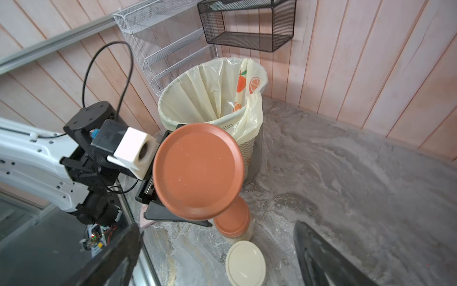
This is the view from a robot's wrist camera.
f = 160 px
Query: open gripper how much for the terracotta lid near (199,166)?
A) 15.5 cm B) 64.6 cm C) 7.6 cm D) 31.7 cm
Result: C
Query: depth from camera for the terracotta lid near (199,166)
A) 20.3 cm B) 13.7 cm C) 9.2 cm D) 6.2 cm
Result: B
